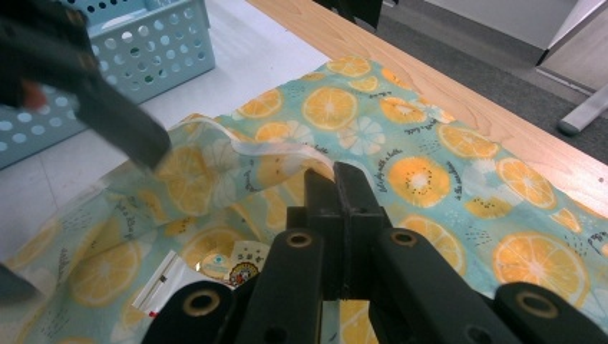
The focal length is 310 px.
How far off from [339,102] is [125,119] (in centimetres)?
21.1

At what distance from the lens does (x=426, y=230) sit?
8.84 inches

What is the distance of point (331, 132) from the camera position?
0.934 feet

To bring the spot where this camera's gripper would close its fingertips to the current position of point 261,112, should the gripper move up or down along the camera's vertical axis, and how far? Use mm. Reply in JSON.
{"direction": "up", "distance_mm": 63}

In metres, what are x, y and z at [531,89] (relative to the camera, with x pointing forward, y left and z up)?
(1.248, -0.920, 0.330)

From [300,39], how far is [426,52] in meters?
1.251

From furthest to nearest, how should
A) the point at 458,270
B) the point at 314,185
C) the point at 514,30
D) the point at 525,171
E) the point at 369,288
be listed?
1. the point at 514,30
2. the point at 525,171
3. the point at 458,270
4. the point at 314,185
5. the point at 369,288

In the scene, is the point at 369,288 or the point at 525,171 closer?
the point at 369,288

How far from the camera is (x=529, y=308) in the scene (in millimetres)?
54

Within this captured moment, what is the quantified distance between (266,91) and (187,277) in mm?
211

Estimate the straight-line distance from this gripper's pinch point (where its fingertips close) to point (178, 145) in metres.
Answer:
0.117

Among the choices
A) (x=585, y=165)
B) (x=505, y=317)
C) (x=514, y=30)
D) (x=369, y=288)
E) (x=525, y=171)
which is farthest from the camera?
(x=514, y=30)

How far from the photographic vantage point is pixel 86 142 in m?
0.292

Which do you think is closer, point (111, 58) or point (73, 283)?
point (73, 283)

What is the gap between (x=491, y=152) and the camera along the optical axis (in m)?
0.258

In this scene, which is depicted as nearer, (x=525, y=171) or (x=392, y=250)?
(x=392, y=250)

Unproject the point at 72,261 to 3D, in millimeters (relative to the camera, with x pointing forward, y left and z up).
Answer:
(194, 145, -57)

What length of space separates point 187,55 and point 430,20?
5.301ft

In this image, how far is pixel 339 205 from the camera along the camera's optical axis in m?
0.086

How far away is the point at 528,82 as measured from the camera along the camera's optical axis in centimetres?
127.5

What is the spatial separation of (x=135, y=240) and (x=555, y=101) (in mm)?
1513

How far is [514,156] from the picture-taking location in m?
0.259

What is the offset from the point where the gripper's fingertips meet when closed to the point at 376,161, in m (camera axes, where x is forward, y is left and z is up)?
(0.152, -0.053, 0.015)

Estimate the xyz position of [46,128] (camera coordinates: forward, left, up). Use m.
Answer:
(0.275, 0.228, 0.038)

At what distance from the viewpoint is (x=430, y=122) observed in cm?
28.1

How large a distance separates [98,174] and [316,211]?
26.2 centimetres

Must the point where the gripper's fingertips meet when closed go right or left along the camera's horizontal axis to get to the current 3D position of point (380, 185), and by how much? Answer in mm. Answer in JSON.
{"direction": "right", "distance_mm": 53}
